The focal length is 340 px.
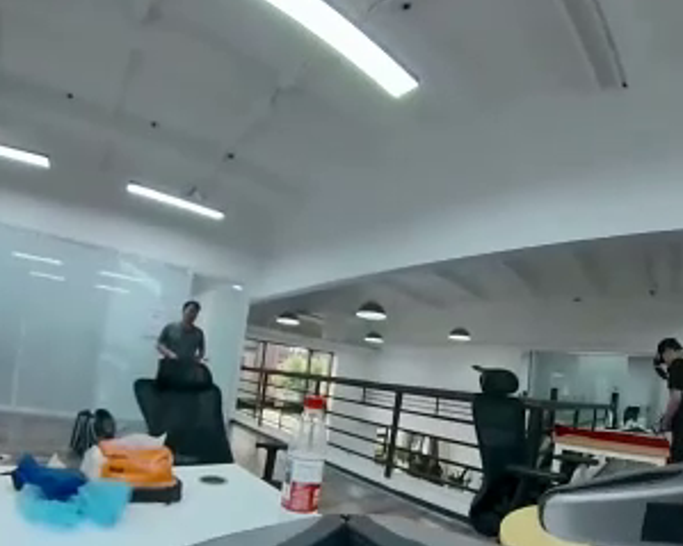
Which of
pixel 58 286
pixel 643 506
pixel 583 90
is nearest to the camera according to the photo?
pixel 643 506

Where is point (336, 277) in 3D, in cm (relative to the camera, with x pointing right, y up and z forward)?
(-5.5, -5.1, 414.6)

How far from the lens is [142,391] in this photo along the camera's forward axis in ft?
4.870

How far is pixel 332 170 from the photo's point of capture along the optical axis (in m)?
4.737

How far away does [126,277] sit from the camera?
4.560 metres

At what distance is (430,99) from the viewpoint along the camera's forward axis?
10.710 feet

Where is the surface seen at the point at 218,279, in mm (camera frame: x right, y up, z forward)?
(-2032, -73, 5571)

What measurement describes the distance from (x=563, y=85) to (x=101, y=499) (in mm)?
3740

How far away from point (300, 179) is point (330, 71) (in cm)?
197.4

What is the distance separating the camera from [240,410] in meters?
5.202

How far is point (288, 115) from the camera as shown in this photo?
12.566 feet

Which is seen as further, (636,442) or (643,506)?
(636,442)

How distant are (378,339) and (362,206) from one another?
2526 mm

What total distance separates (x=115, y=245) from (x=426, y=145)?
4.278 metres

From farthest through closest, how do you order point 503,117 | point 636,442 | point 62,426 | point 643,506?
point 62,426
point 503,117
point 636,442
point 643,506

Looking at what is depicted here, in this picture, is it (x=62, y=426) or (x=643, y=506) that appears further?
(x=62, y=426)

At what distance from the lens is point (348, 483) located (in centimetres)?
303.5

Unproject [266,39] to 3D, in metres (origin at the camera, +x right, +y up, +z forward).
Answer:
(-0.656, 2.109, 2.901)

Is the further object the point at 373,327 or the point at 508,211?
the point at 373,327

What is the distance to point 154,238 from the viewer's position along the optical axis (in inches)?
194.05

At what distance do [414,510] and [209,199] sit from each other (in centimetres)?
534.9

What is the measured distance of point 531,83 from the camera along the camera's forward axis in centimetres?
273.4

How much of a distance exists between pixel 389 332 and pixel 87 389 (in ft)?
15.120
